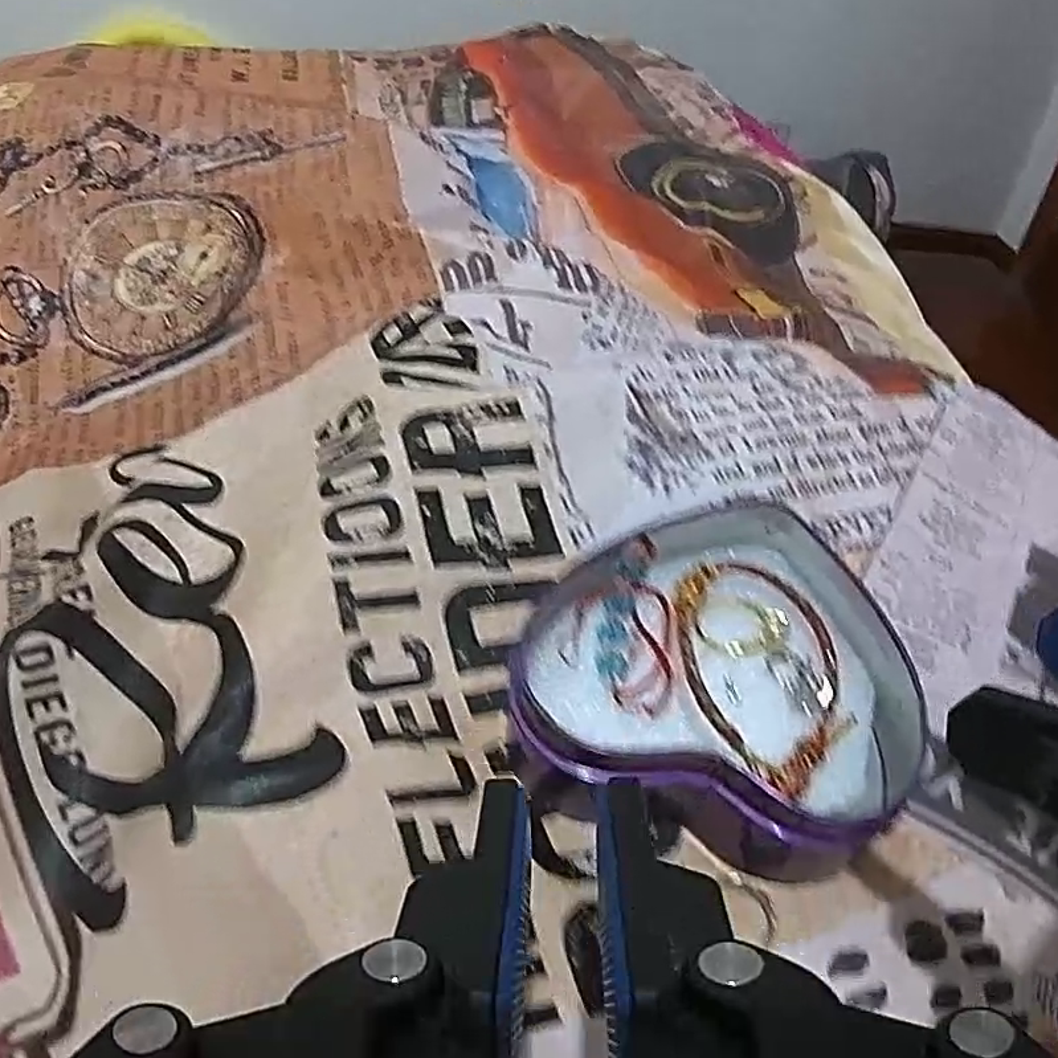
Does the purple heart-shaped jewelry box measure less than 40 mm from side to side?
1: No
2: Yes
1

please estimate depth for the bedspread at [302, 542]
1: 220 mm
2: 107 mm
1

how far between the purple heart-shaped jewelry box at [813, 826] and the bedspread
1: 16 mm
2: 33 mm
3: 153 mm
4: 71 mm
3

